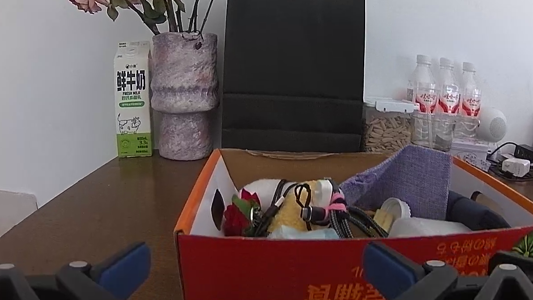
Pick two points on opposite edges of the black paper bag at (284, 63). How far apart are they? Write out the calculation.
True size ≈ 25.0 cm
Endpoints: (224, 61), (363, 66)
Apparent size = sqrt((363 - 224)^2 + (66 - 61)^2) = 139 px
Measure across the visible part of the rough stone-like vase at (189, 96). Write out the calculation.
True size ≈ 12.7 cm
Endpoints: (151, 96), (217, 96)
Apparent size = 217 - 151 = 66 px
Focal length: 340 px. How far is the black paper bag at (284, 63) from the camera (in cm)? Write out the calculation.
Depth = focal length * true size / apparent size = 340 * 25.0 / 139 = 61.2 cm
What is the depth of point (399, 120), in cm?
58.9
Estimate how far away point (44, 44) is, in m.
0.70
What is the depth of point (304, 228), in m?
0.28
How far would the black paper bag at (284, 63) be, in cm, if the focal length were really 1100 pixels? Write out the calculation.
Depth = focal length * true size / apparent size = 1100 * 25.0 / 139 = 197.8 cm
